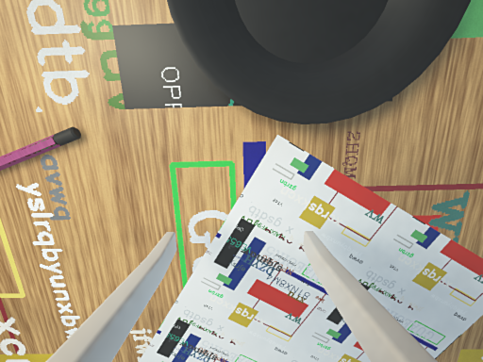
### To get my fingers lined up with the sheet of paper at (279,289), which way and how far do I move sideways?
1.2 inches to the right

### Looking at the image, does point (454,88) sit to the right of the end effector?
yep

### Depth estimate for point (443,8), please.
4.5 inches

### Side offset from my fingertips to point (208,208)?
0.9 inches to the left

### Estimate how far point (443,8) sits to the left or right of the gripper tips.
4.0 inches to the right

